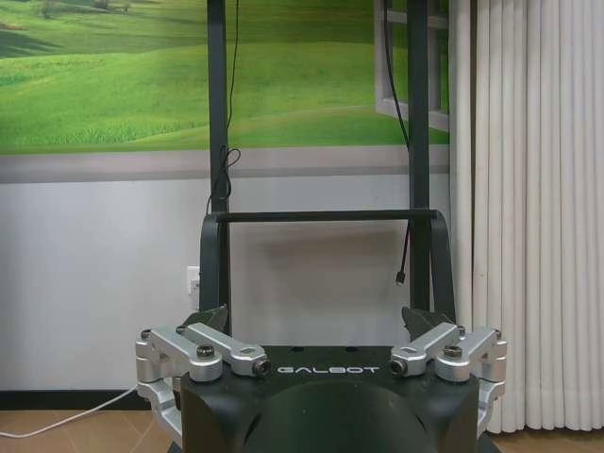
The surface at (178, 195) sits 1.081 m from the camera.
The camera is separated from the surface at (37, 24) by 1.071 m.
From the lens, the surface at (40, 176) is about 1.087 m away.
